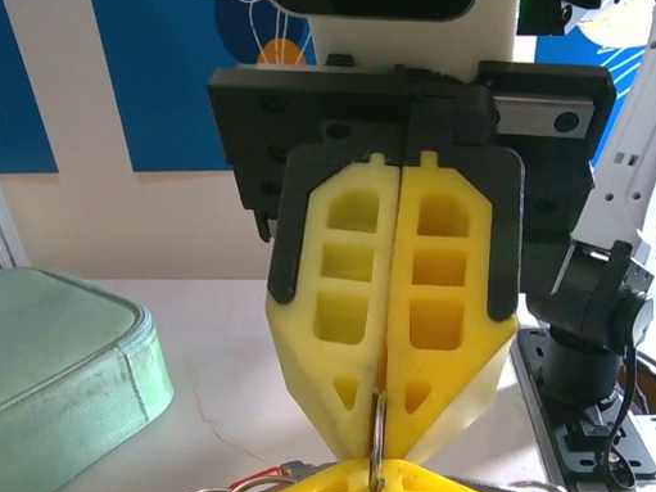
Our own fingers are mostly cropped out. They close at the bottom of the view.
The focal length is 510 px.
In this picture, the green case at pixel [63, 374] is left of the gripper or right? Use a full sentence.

In this image, the green case at pixel [63, 374] sits on the gripper's left.

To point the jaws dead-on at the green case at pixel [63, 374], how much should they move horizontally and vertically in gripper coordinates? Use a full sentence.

In gripper coordinates, pointing the fingers straight at the green case at pixel [63, 374] calls for a shift of 22.7 cm to the left and 13.7 cm down.

